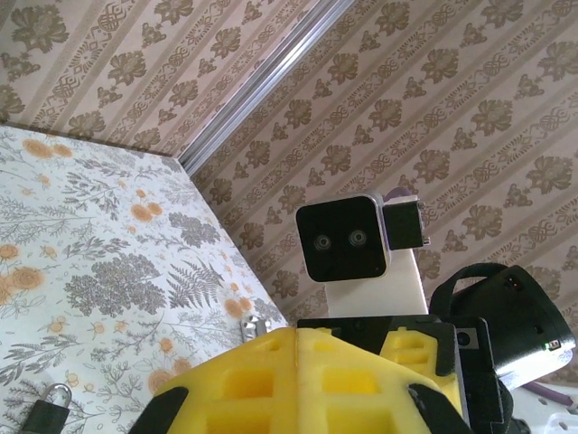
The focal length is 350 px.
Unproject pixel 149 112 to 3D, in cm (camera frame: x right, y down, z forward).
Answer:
(-28.9, -21.2, 70.8)

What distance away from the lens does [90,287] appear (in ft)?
1.489

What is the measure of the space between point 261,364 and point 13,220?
0.499 m

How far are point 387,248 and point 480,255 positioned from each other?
581 millimetres

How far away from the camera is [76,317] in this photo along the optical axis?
0.413m

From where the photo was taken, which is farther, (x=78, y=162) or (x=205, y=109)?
(x=205, y=109)

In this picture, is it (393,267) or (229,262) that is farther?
(229,262)

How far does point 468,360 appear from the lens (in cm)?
15.8

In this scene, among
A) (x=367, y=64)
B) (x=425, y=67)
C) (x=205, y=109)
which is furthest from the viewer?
(x=205, y=109)

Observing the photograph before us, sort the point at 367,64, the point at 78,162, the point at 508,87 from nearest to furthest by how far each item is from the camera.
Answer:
the point at 78,162, the point at 508,87, the point at 367,64

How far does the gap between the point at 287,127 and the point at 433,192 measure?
13.75 inches

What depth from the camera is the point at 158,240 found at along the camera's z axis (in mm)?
612

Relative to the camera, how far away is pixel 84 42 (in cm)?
51.8

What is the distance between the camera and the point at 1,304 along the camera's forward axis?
363 mm

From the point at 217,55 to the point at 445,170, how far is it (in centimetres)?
50.3

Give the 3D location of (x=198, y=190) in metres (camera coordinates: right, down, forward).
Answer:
(-0.224, -0.065, 0.839)

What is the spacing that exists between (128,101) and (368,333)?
65.7 centimetres

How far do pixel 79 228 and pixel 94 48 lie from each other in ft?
0.907

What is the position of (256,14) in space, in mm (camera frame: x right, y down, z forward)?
(-68, -391, 675)

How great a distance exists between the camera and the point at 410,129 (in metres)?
0.703

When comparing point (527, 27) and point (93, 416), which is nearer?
point (93, 416)

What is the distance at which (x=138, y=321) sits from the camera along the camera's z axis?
474 millimetres

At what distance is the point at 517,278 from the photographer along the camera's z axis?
220mm
